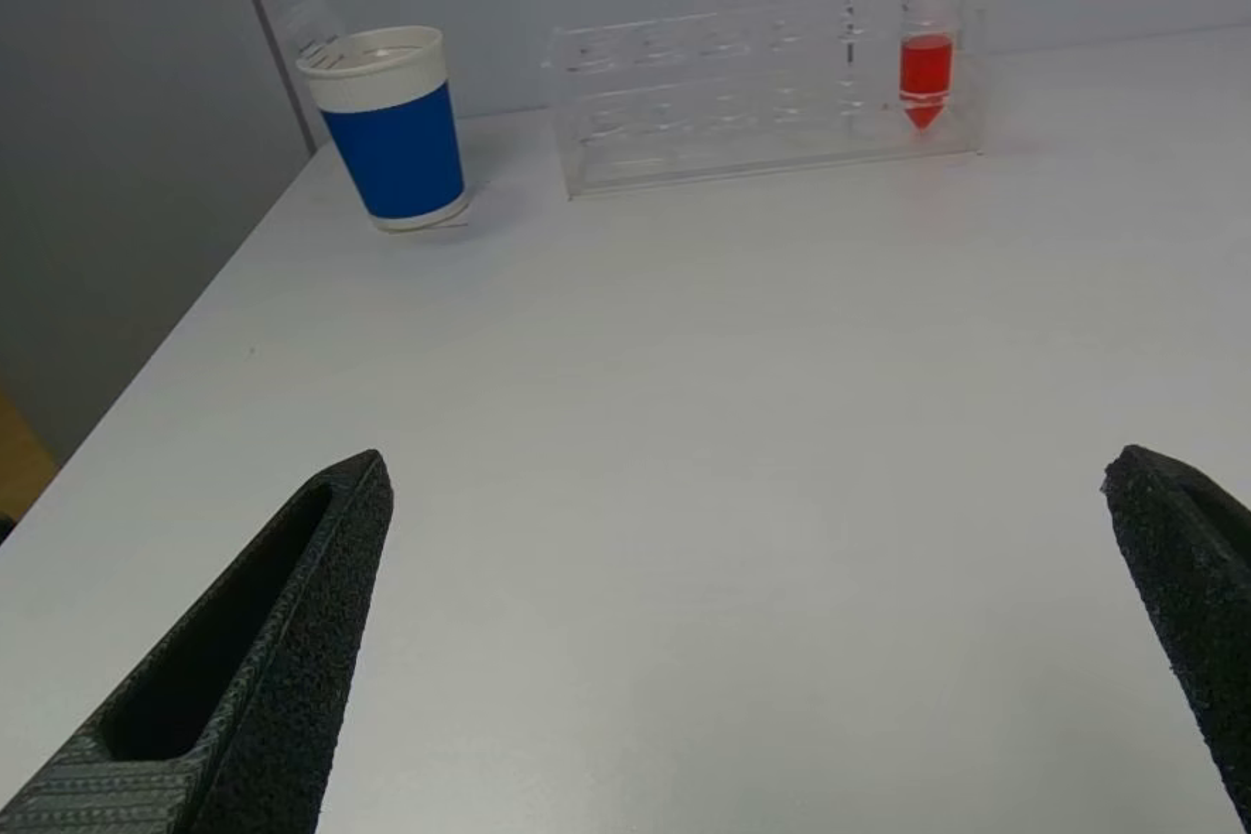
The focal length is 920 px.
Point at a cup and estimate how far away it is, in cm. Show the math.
Position in the image: (376, 75)
Edges: (333, 139), (454, 120)
Span in the image = √((454 - 333)² + (139 - 120)²) = 122 px
Actual span ≈ 6.7 cm
Depth = focal length · actual span / span in the image = 920 · 6.7 / 122 = 50.5 cm
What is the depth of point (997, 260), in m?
0.423
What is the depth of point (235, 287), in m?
0.505
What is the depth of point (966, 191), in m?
0.481
